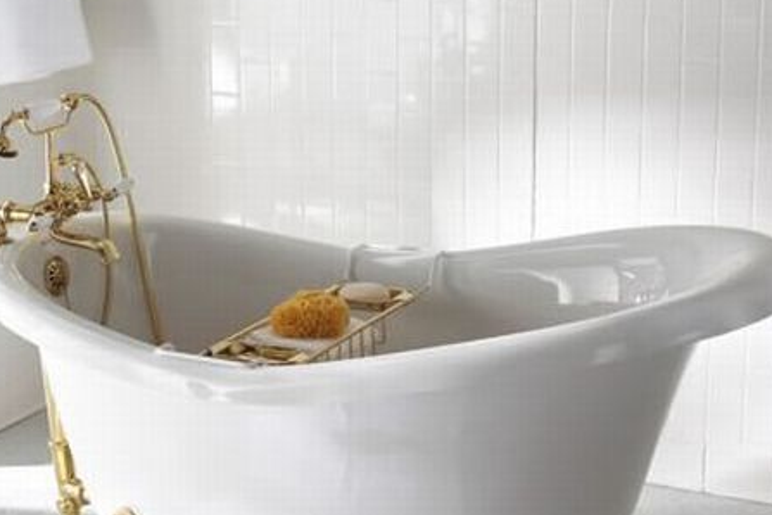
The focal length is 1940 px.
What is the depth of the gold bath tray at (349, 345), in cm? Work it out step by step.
Endpoints: (203, 353), (413, 293)
Physical span ≈ 36.0 cm
Span in pixels = √((413 - 203)² + (353 - 293)²) = 218 px
Depth = focal length · physical span / span in pixels = 1940 · 36.0 / 218 = 320.4 cm
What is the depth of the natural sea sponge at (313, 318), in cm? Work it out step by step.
Endpoints: (269, 316), (349, 315)
Physical span ≈ 13.3 cm
Span in pixels = √((349 - 269)² + (316 - 315)²) = 80 px
Depth = focal length · physical span / span in pixels = 1940 · 13.3 / 80 = 322.5 cm
